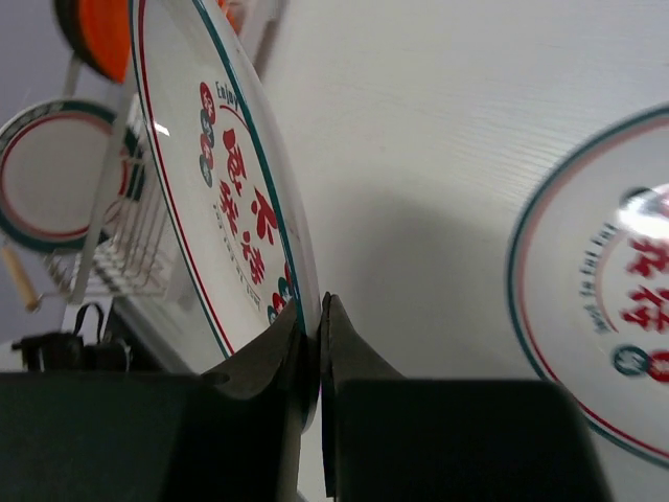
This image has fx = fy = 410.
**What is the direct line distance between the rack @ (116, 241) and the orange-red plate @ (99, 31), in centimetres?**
30.2

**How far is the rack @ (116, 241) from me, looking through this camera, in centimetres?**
62.1

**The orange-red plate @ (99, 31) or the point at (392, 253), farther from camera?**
orange-red plate @ (99, 31)

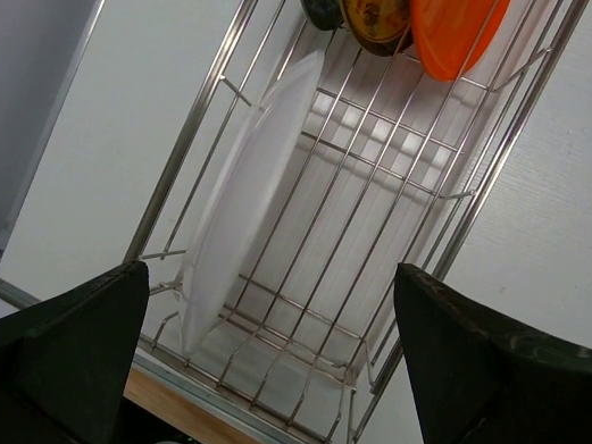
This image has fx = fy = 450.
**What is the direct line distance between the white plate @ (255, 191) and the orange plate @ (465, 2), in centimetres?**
26.4

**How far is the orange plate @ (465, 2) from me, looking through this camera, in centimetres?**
34.2

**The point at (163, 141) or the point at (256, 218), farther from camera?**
point at (163, 141)

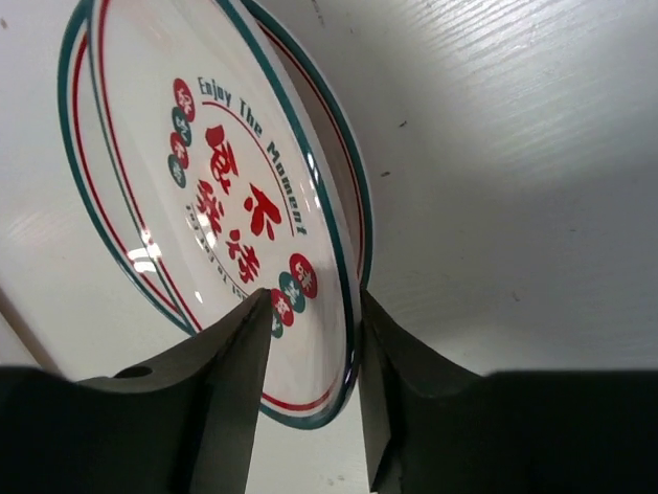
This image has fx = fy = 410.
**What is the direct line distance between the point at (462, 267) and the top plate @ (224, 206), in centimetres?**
10.9

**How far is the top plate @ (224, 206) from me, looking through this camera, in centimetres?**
18.8

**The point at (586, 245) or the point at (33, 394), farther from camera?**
point at (586, 245)

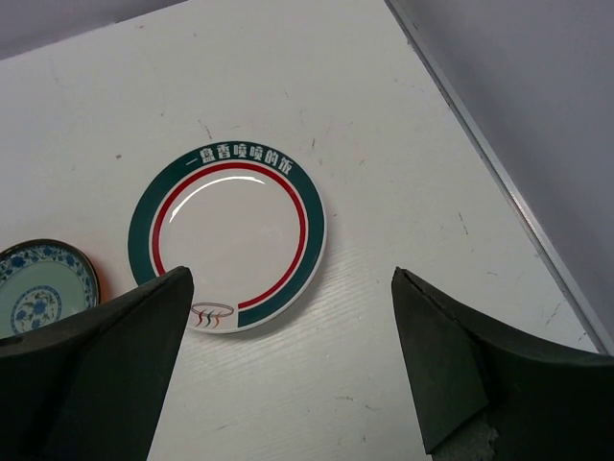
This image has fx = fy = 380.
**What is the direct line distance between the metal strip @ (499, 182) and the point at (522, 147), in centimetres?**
4.7

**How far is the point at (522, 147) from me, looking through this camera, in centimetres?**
40.4

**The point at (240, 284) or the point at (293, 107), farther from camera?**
point at (293, 107)

